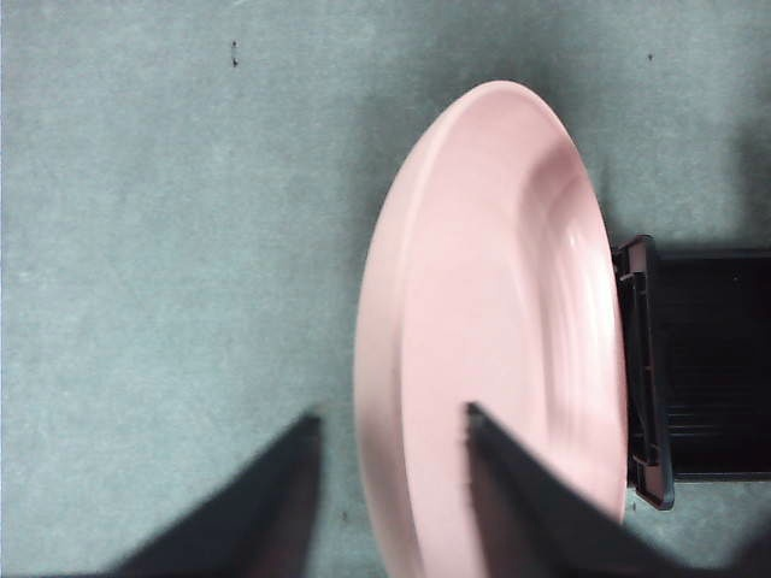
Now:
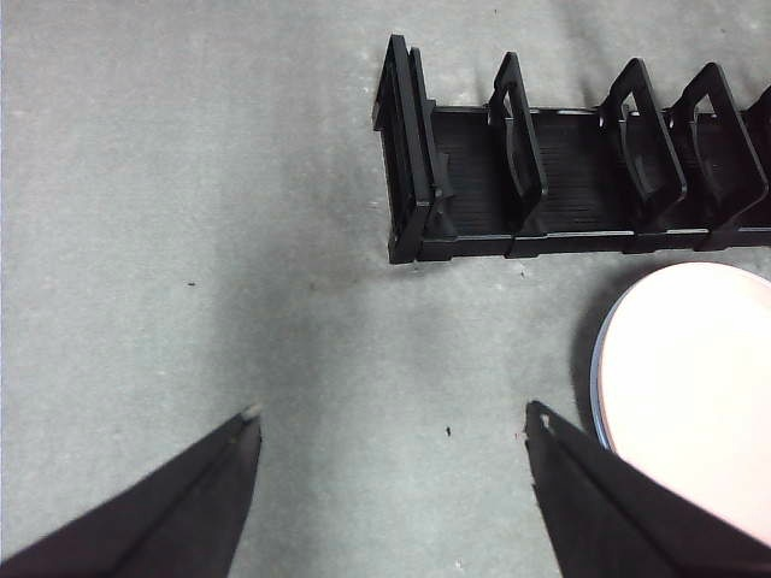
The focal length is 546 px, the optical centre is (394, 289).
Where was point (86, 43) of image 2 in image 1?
[94, 169]
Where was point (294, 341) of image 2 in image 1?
out of view
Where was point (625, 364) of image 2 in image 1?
out of view
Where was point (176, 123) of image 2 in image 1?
[195, 281]
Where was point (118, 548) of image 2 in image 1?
on the gripper
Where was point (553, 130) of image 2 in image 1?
[715, 281]
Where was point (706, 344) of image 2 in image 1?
out of view
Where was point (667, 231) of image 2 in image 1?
out of view
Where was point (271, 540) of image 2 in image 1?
out of view
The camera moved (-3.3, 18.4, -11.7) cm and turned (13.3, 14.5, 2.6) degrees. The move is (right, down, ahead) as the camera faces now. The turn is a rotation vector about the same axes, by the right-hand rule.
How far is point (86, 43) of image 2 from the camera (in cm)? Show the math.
In image 1: (94, 169)
Lens distortion: small
Corrected for the turn = (94, 169) rotated by (-13.3, -14.5, -2.6) degrees = (-113, 307)
Disparity in y = 307 - 43 = 264 px
Pixels from centre = 307 - 289 = 18 px
Depth = (focal length · move down - pixels from centre · move ahead) / disparity = (546 · 18.4 - 18 · (-11.7)) / 264 = (10046.4 - (-210.6)) / 264 = 10257 / 264 = 38.9 cm
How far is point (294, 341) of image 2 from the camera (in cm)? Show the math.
In image 1: out of view, so can't triangulate
Depth ≈ 33.8 cm
